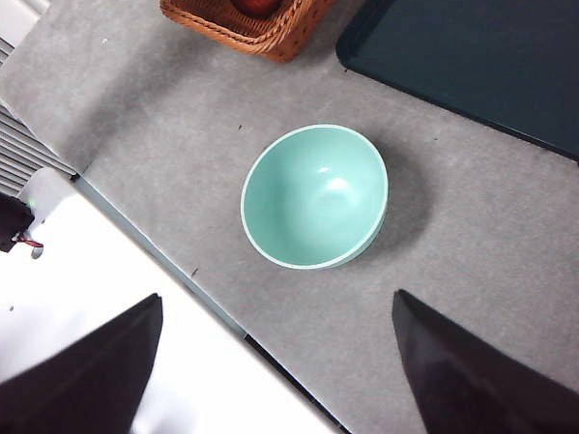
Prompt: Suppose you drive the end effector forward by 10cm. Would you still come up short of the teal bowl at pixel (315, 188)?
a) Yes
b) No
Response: a) Yes

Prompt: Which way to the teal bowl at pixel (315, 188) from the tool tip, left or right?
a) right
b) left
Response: a) right

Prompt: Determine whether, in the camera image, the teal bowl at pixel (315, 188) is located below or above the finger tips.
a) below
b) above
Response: b) above

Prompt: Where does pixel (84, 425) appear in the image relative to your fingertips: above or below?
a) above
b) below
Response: b) below

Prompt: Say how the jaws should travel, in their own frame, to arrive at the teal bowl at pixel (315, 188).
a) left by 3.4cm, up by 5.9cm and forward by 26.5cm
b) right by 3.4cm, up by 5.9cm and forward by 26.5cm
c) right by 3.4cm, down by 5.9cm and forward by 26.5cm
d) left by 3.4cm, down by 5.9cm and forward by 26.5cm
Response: c) right by 3.4cm, down by 5.9cm and forward by 26.5cm

